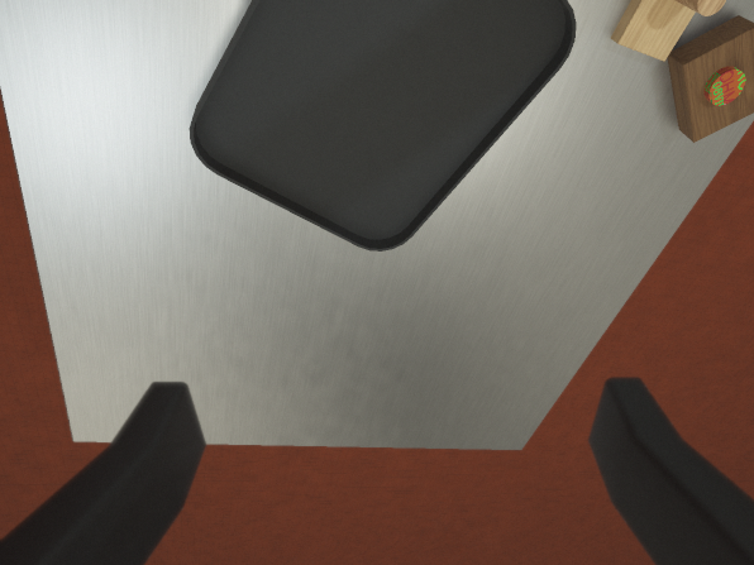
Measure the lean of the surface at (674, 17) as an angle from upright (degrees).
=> Approx. 90°
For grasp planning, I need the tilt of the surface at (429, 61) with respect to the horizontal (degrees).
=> Approx. 0°
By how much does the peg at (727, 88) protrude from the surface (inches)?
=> Approx. 0.3 inches
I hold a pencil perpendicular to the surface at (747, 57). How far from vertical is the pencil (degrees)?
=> Approx. 0°
